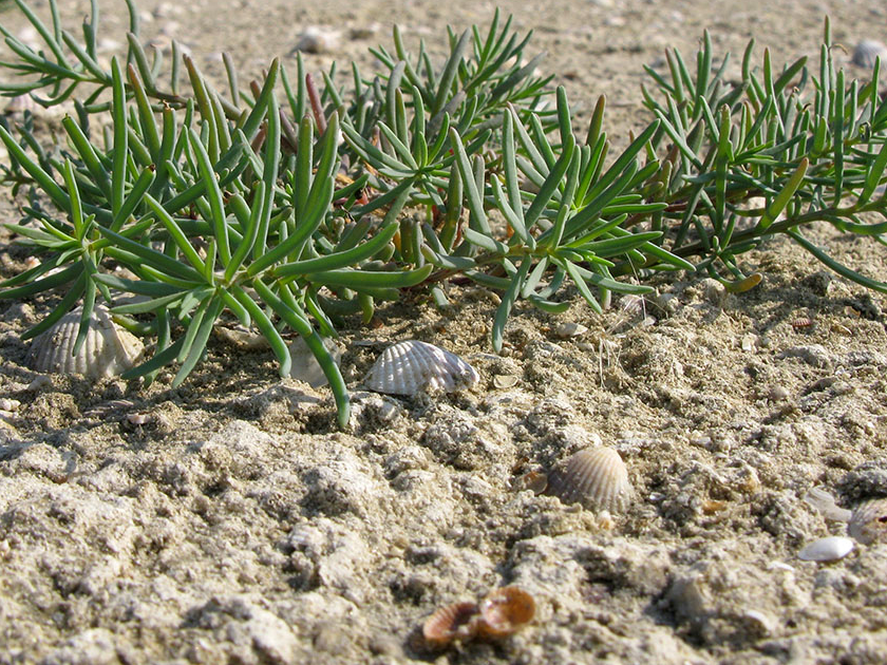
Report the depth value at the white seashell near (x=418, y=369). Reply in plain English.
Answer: From where the picture was taken, the white seashell near (x=418, y=369) is about 0.28m away.
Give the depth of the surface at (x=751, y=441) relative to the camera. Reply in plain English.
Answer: From the lens, the surface at (x=751, y=441) is about 0.27m away.
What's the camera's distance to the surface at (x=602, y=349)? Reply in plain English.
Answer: The camera is separated from the surface at (x=602, y=349) by 0.30m.
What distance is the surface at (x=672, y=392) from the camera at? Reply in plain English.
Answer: Seen from the camera, the surface at (x=672, y=392) lies at a depth of 0.28m.
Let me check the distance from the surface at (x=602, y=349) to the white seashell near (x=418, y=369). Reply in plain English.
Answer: The surface at (x=602, y=349) and the white seashell near (x=418, y=369) sit about 0.04m from each other.
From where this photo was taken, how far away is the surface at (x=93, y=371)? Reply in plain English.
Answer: The camera sees the surface at (x=93, y=371) at a depth of 0.29m.
